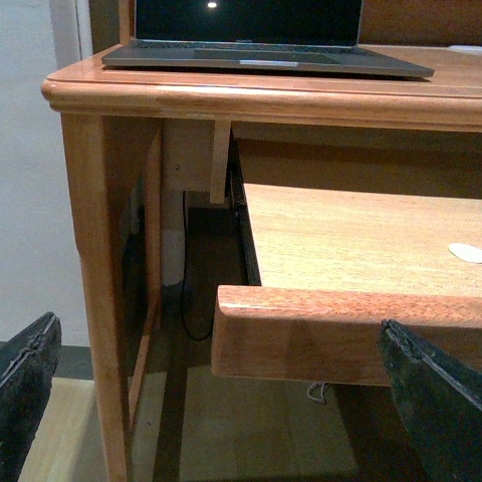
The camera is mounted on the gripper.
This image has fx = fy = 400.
I need to move sideways to line up with the small white disc located at 468,253, and the move is 18 centimetres to the right.
